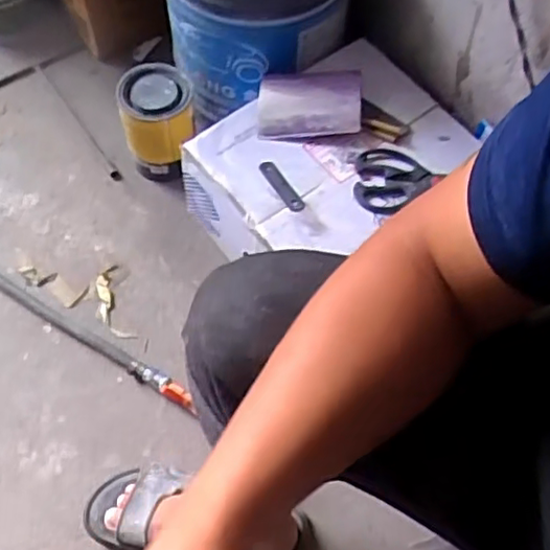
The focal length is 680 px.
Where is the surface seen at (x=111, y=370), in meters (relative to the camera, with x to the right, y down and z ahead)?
(-0.228, 0.133, 0.938)

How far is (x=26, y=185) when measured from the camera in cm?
110.0

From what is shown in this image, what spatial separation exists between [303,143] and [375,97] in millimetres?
122

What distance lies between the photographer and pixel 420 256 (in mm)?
371

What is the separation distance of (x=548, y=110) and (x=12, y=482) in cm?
78.1

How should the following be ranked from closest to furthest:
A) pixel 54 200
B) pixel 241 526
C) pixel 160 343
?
pixel 241 526 < pixel 160 343 < pixel 54 200

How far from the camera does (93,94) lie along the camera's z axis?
4.117 feet

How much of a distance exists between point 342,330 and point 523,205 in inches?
4.35

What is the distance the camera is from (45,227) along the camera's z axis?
1.049 m

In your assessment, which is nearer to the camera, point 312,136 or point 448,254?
point 448,254

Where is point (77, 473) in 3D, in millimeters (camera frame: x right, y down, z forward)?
(-255, 257, 867)

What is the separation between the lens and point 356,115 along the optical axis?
928 mm

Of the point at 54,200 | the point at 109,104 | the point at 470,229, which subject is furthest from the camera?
the point at 109,104

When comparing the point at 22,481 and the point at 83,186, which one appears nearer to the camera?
the point at 22,481

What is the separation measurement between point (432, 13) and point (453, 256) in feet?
2.320

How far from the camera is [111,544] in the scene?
798 millimetres

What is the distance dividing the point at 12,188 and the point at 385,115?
60.4cm

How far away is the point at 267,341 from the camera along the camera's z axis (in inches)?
17.37

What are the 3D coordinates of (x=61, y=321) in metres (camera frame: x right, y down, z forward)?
(-0.306, 0.067, 0.966)

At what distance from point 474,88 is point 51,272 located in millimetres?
663

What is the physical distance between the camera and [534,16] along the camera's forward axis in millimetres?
809

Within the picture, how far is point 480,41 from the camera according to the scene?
2.895 feet

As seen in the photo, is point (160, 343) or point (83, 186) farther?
point (83, 186)
